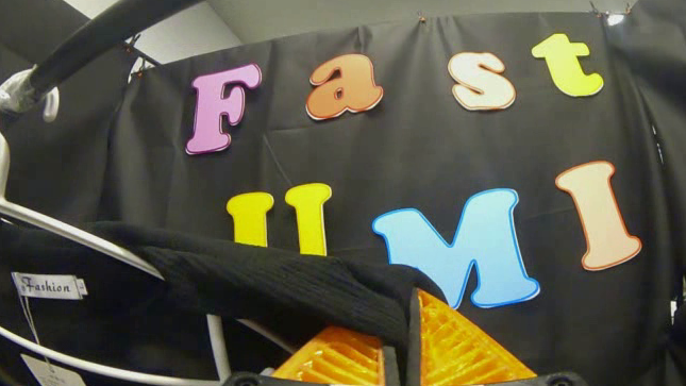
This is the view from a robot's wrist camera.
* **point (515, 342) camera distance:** 62cm
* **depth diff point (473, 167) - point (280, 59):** -30cm
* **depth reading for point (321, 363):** 10cm
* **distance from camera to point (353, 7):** 226cm
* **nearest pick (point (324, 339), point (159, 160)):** point (324, 339)
